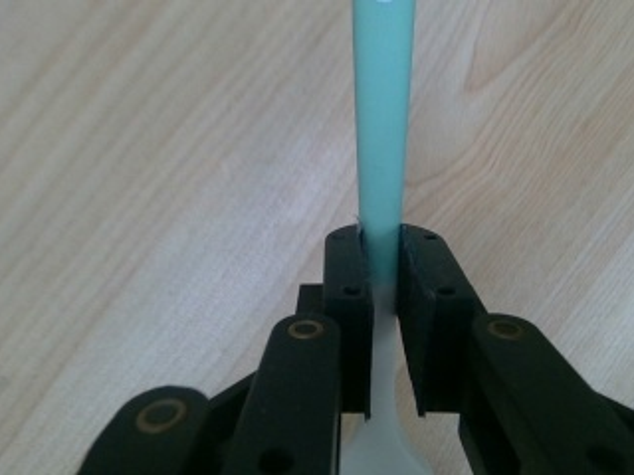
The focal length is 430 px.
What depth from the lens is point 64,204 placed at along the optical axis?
162 millimetres

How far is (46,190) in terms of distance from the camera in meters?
0.16

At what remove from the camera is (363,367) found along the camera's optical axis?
0.08 m

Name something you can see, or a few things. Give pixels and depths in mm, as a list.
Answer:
- handle (383, 119): 81 mm

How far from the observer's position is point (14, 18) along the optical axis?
168mm

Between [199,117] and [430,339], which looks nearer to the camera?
[430,339]

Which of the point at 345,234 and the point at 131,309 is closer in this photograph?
the point at 345,234

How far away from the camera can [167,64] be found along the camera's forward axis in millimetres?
163

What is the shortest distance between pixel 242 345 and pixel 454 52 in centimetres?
13.1

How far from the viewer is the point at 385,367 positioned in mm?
122

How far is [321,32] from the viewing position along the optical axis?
0.16 meters

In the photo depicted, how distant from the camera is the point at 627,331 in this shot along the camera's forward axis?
0.14 m

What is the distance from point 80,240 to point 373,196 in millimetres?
120

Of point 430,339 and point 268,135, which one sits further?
point 268,135

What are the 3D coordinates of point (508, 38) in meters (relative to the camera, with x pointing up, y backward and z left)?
(0.073, -0.155, -0.071)

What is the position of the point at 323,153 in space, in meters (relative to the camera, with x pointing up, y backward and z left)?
(0.031, -0.156, -0.003)

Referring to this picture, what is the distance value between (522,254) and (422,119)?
6.0 cm

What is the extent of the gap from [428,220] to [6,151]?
0.16 metres
